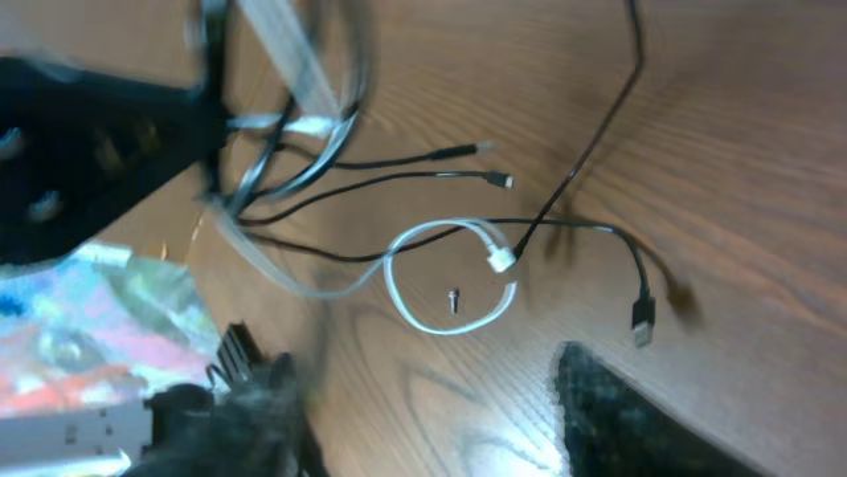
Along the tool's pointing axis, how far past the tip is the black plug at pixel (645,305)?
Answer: About 18.8 cm.
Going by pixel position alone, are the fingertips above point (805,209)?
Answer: No.
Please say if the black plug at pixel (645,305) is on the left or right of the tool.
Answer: The black plug at pixel (645,305)? right.
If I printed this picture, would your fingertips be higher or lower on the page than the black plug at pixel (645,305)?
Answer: The fingertips are lower in the picture.
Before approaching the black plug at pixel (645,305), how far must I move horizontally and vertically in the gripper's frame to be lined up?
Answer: It's 16.0 cm to the right and 10.1 cm down in the gripper's frame.
